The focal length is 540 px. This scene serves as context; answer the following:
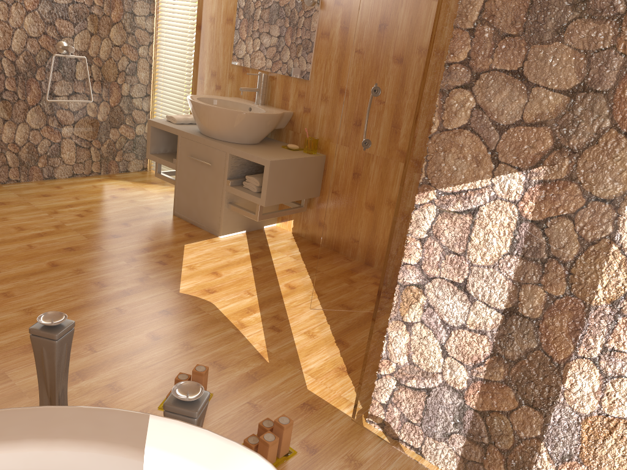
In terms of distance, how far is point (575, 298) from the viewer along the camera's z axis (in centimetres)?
135

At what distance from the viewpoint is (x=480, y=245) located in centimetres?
149

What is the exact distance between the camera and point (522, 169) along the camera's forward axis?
4.52 feet

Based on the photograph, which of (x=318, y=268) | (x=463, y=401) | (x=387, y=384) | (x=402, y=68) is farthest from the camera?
(x=318, y=268)

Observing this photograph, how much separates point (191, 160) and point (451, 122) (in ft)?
7.33

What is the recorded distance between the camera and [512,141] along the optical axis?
1384 mm

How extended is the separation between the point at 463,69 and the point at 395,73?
852 mm

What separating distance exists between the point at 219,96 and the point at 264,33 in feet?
1.65

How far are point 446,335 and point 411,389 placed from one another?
240 mm

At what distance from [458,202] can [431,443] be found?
0.77 metres

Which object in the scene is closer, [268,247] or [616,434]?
[616,434]

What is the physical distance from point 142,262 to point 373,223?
1245 mm

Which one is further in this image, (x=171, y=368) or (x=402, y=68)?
(x=402, y=68)

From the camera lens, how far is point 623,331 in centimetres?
129

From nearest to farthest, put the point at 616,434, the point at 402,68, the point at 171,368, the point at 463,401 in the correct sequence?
the point at 616,434 → the point at 463,401 → the point at 171,368 → the point at 402,68

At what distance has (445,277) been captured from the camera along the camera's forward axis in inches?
61.8

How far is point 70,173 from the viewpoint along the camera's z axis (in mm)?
3994

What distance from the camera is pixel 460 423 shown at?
5.32 feet

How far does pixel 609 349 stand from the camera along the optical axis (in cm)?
132

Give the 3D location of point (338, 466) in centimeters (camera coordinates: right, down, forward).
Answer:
(8, 72, 168)

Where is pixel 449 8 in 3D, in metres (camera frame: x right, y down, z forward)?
(0.36, -0.60, 1.43)

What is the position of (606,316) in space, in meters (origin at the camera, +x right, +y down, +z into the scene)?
(0.71, 0.20, 1.31)

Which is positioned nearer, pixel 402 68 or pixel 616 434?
pixel 616 434
